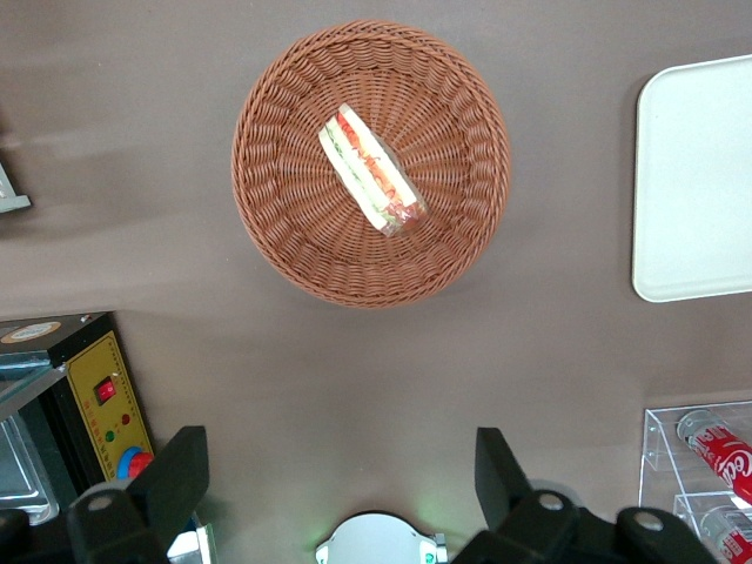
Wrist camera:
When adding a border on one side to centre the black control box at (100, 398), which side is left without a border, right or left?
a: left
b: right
b
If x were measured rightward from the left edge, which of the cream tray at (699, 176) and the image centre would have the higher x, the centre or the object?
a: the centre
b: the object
b
